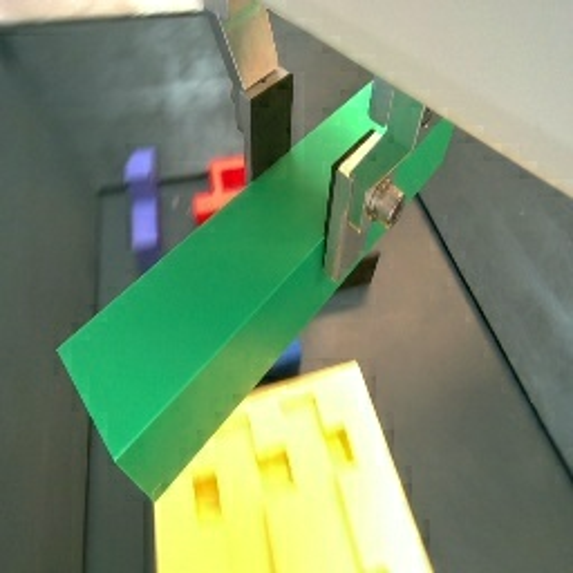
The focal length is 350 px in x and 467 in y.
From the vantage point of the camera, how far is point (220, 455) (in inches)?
13.94

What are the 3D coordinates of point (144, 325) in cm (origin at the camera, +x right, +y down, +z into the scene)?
(-4.8, 1.0, 12.5)

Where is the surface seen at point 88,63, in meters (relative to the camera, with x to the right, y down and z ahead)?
(-0.301, -0.266, 0.547)

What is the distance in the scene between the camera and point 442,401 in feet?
1.463

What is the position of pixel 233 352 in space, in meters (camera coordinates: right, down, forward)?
(-0.017, 0.018, 0.131)

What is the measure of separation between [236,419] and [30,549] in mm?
197

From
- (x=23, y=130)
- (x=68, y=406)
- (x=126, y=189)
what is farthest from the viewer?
(x=126, y=189)

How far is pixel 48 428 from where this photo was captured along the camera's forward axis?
358 millimetres

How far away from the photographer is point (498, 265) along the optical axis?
0.512m

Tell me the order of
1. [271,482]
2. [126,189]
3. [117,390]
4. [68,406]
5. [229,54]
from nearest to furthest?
[117,390]
[229,54]
[271,482]
[68,406]
[126,189]

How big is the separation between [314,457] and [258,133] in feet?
0.908

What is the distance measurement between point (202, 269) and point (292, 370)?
0.316 meters

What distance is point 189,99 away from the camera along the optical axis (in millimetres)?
593

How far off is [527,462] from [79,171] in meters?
0.702

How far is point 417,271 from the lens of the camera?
0.547 m

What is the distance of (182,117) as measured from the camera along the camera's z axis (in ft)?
1.953

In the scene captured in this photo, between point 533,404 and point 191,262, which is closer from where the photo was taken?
point 191,262

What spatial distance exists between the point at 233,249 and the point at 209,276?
1.4 cm

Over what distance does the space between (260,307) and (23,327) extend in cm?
36.9

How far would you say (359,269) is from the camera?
0.503 m

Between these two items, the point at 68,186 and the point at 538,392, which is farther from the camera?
the point at 68,186

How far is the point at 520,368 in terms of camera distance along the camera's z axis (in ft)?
1.519

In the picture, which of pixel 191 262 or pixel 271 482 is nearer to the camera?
pixel 191 262
